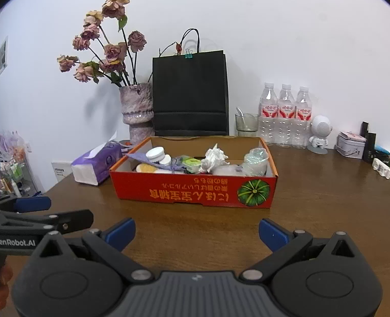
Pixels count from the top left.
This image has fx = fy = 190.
Operator: Can you see whether the green packet at pixel (190, 160) or the surface at (171, 57) is farther from the camera?
Robot: the surface at (171, 57)
Operator: Can you see whether the surface at (73, 168) or the surface at (65, 145) is farther from the camera?
Robot: the surface at (65, 145)
Operator: Can you see whether the surface at (303, 176) or the surface at (333, 135) is farther from the camera?
Robot: the surface at (333, 135)
Operator: camera to the surface at (339, 169) distance pls
In m, please.
Robot: 0.467 m
Operator: Please report the distance between the lens and the surface at (192, 111). In m, please.
Robot: 0.622 m
